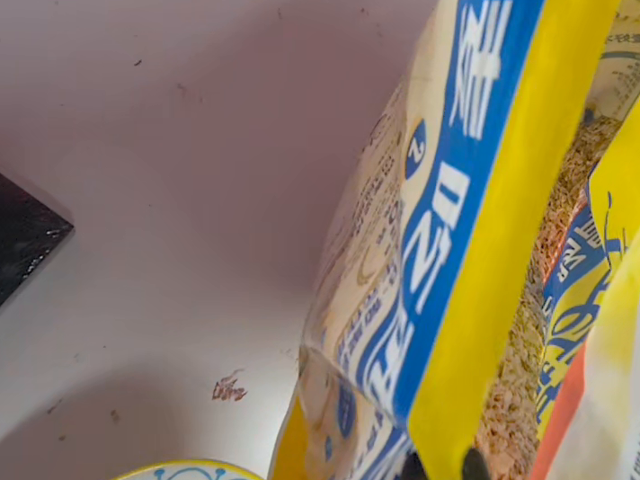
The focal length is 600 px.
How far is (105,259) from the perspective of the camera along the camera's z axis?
1.075 ft

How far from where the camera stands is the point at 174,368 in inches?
12.80

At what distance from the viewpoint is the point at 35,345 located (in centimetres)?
31.3

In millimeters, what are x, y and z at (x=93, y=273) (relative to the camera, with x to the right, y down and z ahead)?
(-104, 12, 325)

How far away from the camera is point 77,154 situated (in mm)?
335

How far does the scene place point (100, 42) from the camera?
1.156 feet

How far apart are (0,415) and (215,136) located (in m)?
0.152

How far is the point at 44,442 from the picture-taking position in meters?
0.306

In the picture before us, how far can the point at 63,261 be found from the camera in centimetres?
32.3

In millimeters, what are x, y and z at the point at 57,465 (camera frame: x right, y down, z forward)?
(-106, 86, 306)

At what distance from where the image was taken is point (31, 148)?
1.082 feet

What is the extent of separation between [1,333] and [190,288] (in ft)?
0.257

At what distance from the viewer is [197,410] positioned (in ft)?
1.063

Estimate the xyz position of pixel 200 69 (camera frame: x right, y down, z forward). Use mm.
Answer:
(-67, -95, 365)
